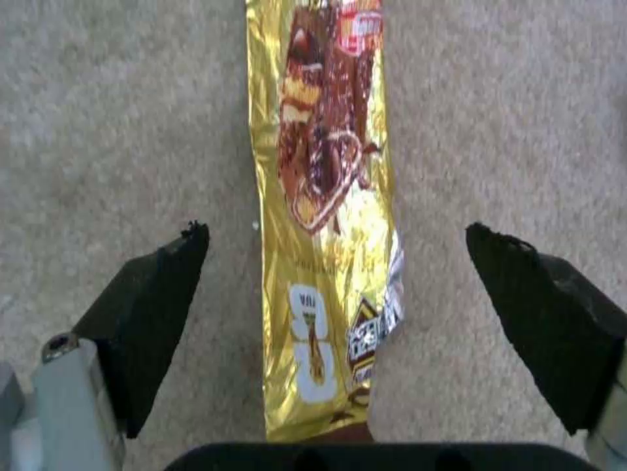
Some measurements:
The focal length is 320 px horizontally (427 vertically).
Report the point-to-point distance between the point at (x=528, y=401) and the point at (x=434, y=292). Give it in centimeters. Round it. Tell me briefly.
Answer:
roughly 6cm
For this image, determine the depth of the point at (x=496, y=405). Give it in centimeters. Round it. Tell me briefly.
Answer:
15cm.
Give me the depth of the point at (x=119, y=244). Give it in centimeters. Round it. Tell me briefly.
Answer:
Maybe 13cm.
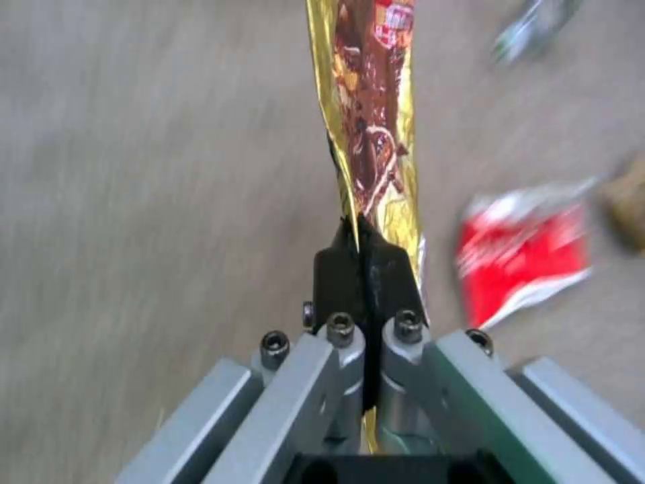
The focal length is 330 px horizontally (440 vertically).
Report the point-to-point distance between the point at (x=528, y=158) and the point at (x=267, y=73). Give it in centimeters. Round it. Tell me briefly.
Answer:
roughly 34cm
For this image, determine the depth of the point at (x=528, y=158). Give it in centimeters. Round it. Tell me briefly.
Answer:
42cm.
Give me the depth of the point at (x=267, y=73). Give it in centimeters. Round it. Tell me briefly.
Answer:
Maybe 35cm.
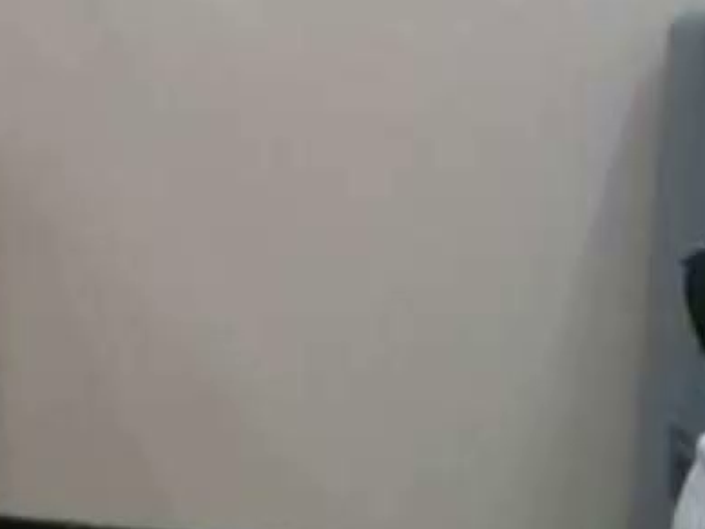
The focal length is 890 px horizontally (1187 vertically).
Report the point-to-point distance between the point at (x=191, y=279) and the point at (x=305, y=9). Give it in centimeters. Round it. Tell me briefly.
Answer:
roughly 29cm
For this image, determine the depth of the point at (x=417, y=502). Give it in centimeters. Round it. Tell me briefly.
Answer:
114cm.
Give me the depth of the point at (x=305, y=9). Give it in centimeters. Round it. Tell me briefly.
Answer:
Maybe 106cm.
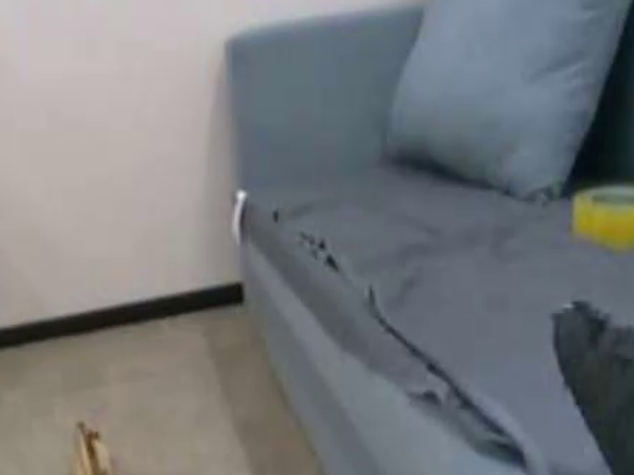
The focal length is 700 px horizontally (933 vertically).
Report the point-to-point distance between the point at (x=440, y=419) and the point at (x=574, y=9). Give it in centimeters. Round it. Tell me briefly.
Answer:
roughly 85cm
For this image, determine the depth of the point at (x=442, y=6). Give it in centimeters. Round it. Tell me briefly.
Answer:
171cm.
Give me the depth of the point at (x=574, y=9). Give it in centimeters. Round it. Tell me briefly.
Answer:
Maybe 134cm.
